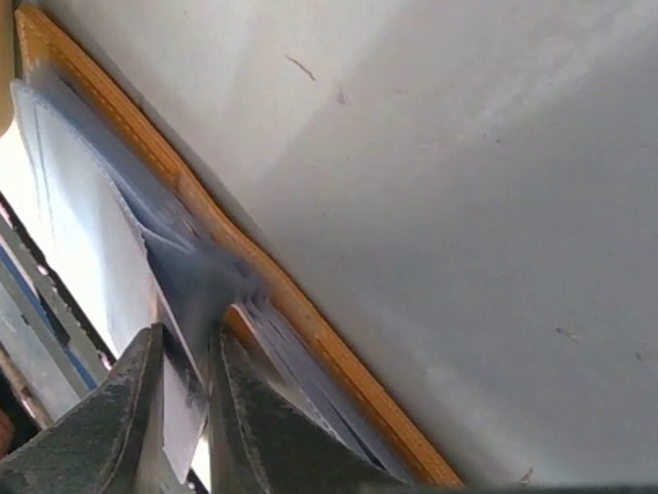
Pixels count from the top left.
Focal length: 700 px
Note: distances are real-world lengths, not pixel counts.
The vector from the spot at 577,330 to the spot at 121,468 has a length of 2.2 inches.
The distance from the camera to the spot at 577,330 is 3.5 inches.
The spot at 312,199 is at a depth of 4.5 inches.
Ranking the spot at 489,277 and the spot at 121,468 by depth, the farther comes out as the spot at 489,277.
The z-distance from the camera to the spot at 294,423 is 3.7 inches.
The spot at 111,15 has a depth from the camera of 5.1 inches.
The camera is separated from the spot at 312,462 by 3.1 inches.
